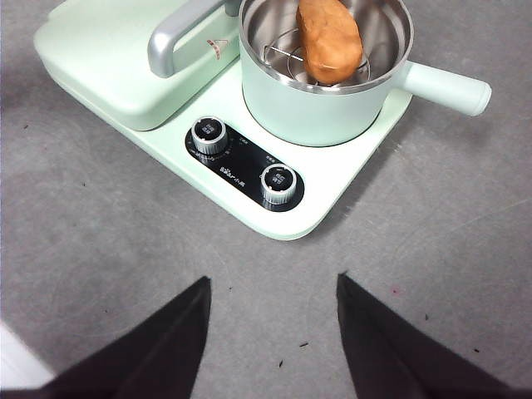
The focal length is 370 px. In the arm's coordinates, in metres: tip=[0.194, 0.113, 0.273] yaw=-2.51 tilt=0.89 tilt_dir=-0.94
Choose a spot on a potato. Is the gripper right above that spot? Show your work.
Potato: pixel (330, 37)
Where the gripper would land: (271, 368)
Error right in the picture ≈ 0.050 m
Error up in the picture ≈ 0.255 m
Picture right, in the arm's axes = (cos(yaw), sin(yaw)) = (cos(-2.51), sin(-2.51)) = (-0.807, -0.590)
Picture up, in the arm's axes = (-sin(yaw), cos(yaw)) = (0.590, -0.807)
Move = error right * picture right + error up * picture up = 0.050 * (-0.807, -0.590) + 0.255 * (0.590, -0.807) = (0.110, -0.235) m
Target = tip + move = (0.194, 0.113) + (0.110, -0.235) = (0.304, -0.122) m
Length of the move = sqrt(0.110^2 + (-0.235)^2) = 0.259 m
Lined up (within 0.02 m)? 0.259 >= 0.02, so no
